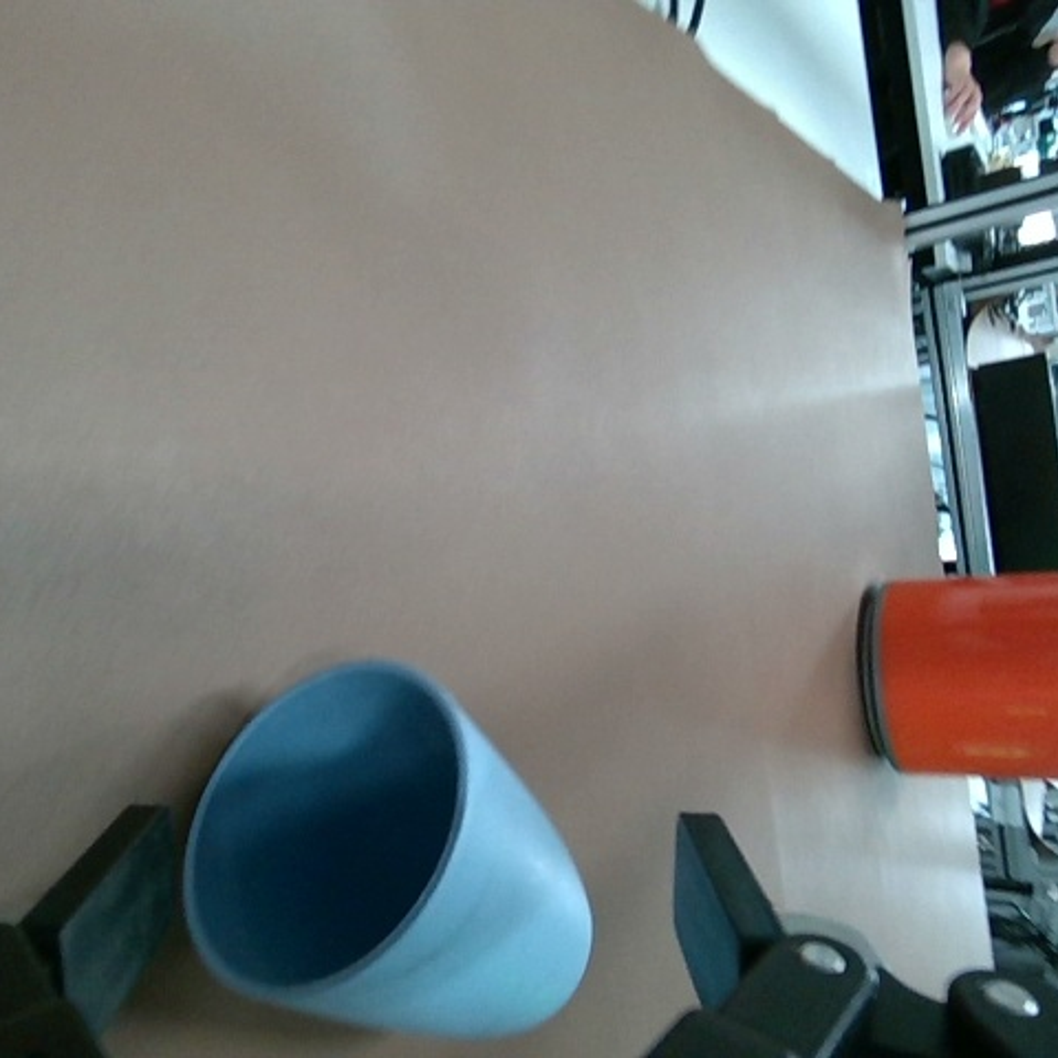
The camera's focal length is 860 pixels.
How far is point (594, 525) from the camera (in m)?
0.389
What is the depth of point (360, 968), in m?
0.150
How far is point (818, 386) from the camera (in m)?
0.730
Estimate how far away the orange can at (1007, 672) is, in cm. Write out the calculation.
Physical size ≈ 16.5 cm
Endpoints: (1001, 577), (1015, 777)
Size in the image = sqrt((1015 - 1001)^2 + (777 - 577)^2) = 200 px
Distance from the camera = focal length * physical size / size in the image = 860 * 16.5 / 200 = 71.0 cm
